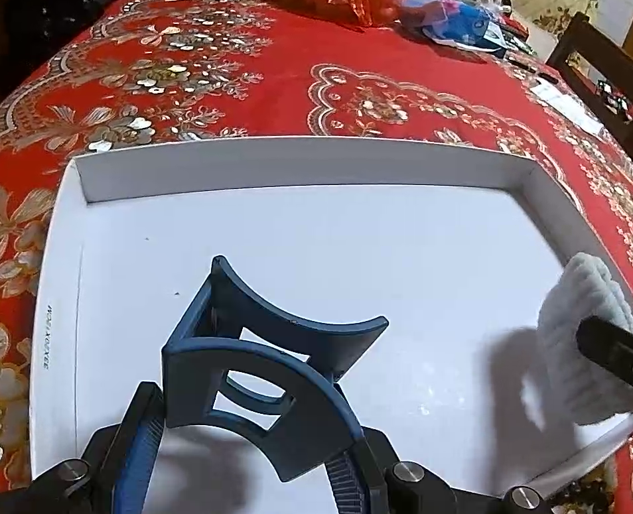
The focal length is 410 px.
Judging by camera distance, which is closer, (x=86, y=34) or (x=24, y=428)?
(x=24, y=428)

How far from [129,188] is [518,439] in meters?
0.248

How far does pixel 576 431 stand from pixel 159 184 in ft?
0.914

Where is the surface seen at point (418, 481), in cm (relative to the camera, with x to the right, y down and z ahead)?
(2.3, 4.5, 7.4)

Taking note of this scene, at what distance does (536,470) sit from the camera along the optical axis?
165 mm

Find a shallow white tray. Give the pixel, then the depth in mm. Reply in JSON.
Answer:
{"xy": [296, 162], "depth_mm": 243}

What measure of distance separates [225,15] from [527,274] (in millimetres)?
470

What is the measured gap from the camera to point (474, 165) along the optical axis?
0.290m

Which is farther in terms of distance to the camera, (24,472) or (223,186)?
(223,186)

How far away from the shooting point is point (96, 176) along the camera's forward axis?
0.654ft

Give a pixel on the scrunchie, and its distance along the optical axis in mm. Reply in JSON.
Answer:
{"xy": [568, 318], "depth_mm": 170}

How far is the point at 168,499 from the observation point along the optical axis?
0.409 feet

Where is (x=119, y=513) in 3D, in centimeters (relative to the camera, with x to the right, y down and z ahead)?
(-3.6, 4.8, 5.9)

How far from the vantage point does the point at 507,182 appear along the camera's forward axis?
31.3 cm

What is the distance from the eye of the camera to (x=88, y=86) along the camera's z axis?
11.85 inches

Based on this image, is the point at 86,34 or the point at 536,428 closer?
the point at 536,428

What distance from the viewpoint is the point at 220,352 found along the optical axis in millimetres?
81

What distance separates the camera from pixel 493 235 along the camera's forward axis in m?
0.269

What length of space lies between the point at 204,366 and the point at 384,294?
0.141 meters
